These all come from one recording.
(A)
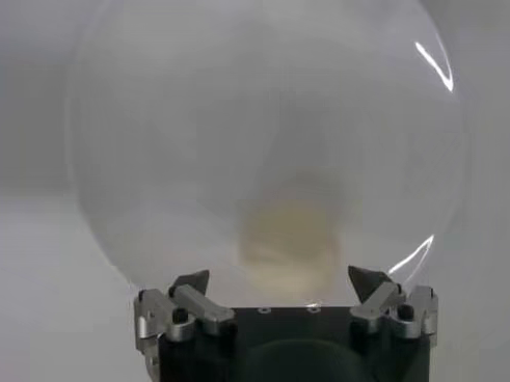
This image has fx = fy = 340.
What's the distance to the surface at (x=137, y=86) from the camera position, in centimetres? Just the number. 24.6
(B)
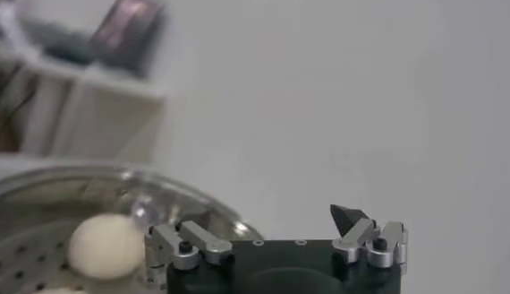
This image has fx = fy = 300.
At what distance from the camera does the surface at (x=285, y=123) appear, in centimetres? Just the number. 65.0
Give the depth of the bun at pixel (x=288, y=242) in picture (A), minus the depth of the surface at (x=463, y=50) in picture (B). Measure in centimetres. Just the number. -17.6
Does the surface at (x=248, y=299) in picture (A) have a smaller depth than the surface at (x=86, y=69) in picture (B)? Yes
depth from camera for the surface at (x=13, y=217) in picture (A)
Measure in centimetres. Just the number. 24.6
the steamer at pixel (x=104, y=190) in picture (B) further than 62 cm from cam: No
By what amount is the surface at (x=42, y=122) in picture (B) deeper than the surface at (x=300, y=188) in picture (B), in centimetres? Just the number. 64.2
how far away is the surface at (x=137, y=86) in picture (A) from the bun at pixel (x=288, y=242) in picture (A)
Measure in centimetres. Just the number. 16.9
